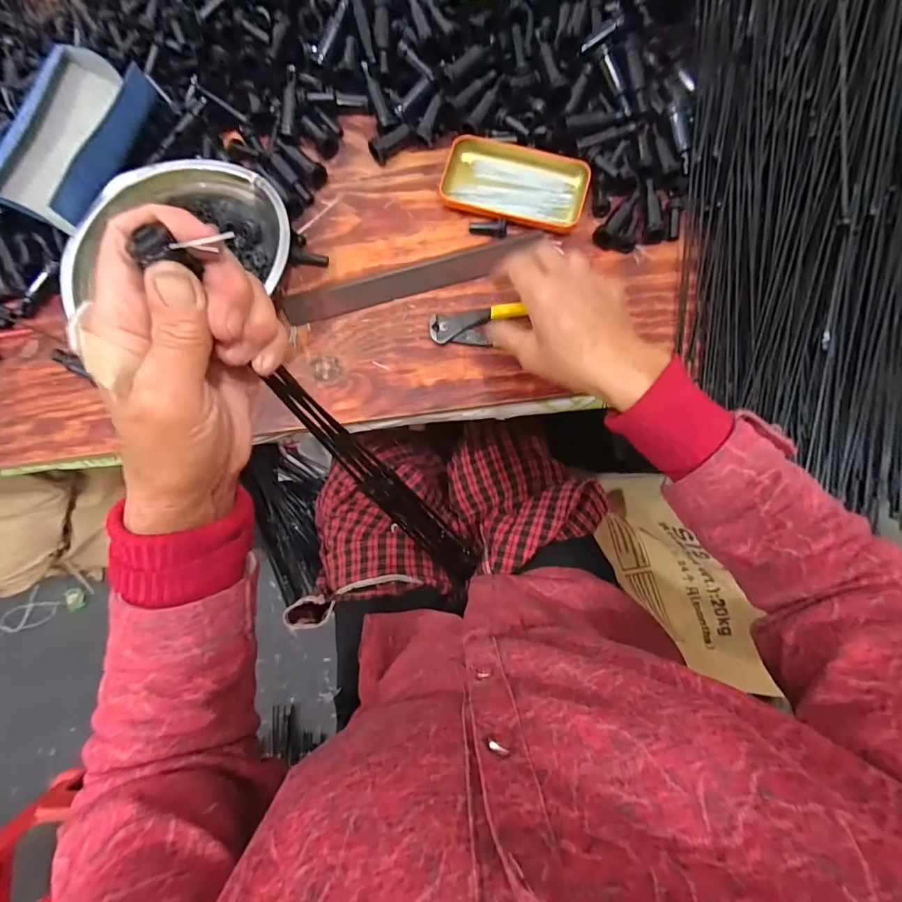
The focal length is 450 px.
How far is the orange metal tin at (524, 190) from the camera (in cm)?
45.8
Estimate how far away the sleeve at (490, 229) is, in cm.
45.9
